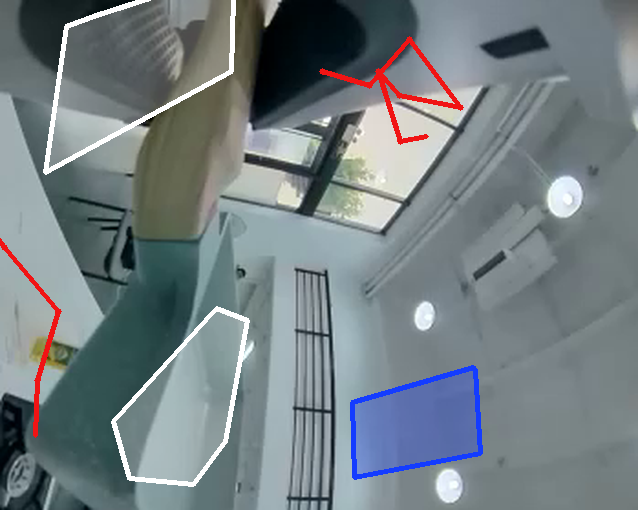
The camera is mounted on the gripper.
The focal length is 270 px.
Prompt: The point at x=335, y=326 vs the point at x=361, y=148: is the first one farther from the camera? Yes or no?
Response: Yes.

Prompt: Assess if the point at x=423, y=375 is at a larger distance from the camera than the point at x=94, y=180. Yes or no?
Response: Yes.

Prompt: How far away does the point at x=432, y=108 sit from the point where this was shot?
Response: Around 4.25 metres.

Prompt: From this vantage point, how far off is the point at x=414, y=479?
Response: Around 4.25 metres.

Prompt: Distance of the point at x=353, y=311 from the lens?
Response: Around 6.29 metres.

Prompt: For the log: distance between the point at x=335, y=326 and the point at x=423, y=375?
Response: Around 1.97 metres.

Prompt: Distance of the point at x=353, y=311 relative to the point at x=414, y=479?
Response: Around 3.53 metres.

